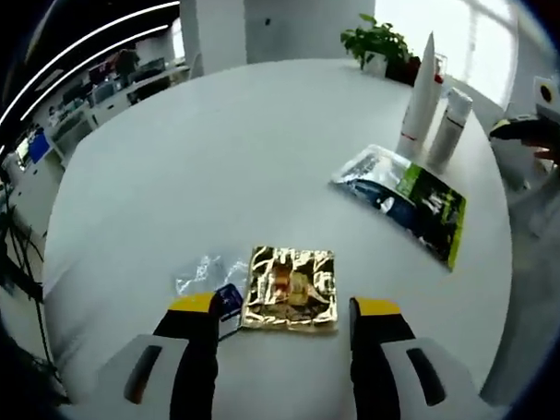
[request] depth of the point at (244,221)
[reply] 17.1 cm
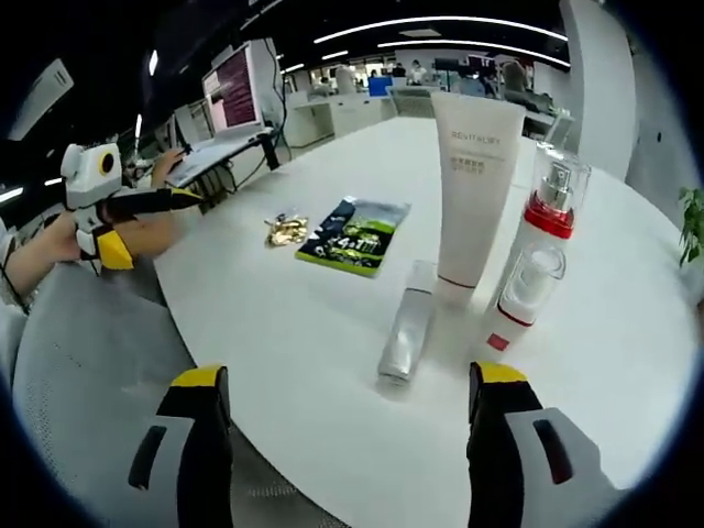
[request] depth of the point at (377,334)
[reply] 21.2 cm
